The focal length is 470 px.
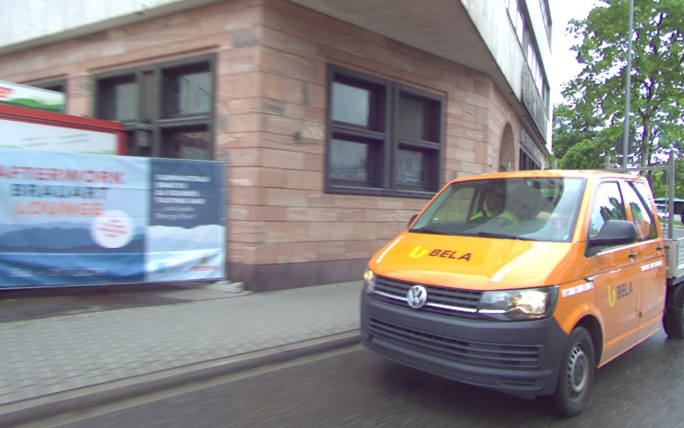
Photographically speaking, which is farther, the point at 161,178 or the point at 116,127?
the point at 116,127

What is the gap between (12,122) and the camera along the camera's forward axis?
645cm

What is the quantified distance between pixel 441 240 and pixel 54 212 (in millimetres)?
5260

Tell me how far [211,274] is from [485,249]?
187 inches

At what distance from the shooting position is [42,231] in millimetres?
6236

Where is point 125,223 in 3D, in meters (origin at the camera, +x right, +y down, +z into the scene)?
(-3.16, 0.13, 6.74)

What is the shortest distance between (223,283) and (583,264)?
206 inches

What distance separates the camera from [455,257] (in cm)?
383

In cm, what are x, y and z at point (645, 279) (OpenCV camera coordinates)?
(285, 59, 451)

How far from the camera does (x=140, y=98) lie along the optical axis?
27.7ft

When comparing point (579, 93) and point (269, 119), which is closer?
point (269, 119)

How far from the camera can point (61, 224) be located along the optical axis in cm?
636

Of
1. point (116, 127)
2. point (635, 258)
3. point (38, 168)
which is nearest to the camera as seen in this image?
point (635, 258)

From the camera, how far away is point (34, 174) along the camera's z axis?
6184mm

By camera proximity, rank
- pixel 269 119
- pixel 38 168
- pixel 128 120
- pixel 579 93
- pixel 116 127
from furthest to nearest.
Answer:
pixel 579 93
pixel 128 120
pixel 116 127
pixel 269 119
pixel 38 168

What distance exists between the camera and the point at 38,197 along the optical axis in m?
6.21

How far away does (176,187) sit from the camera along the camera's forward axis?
23.1 feet

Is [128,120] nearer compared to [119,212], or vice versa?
[119,212]

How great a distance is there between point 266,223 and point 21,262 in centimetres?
334

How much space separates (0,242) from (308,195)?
439cm

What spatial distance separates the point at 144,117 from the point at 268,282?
377cm

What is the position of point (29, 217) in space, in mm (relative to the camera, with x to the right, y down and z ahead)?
(-4198, 45, 6175)

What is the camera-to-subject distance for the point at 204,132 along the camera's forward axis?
813 cm
